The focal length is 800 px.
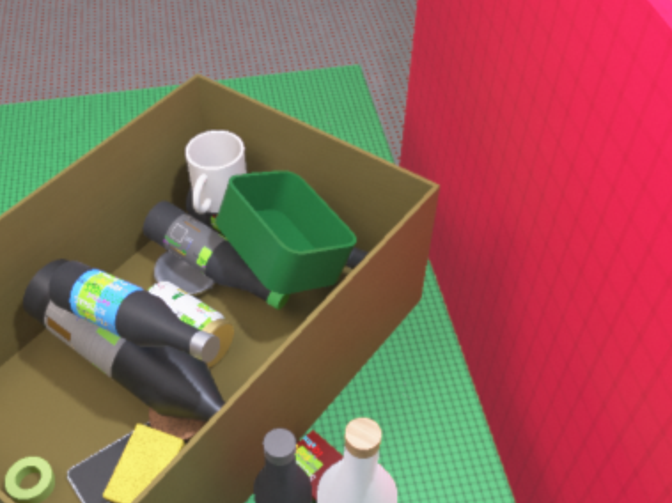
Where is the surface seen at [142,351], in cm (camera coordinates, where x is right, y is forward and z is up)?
(-23.0, 93.7, -11.9)

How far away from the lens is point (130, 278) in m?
1.173

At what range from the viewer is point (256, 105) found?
111.0 centimetres

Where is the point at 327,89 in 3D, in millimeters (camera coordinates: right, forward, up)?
(-18, 1498, 297)

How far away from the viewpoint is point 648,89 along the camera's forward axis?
77.4cm

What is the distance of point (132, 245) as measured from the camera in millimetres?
1191

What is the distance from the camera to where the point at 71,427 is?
999 mm

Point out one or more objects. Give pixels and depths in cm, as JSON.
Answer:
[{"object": "bin", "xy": [291, 225], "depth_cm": 110.4}, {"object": "bottle", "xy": [126, 310], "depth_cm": 86.1}]

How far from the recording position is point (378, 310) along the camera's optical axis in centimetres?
102.5

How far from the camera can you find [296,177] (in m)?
1.087

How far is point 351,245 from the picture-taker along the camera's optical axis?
100.3cm
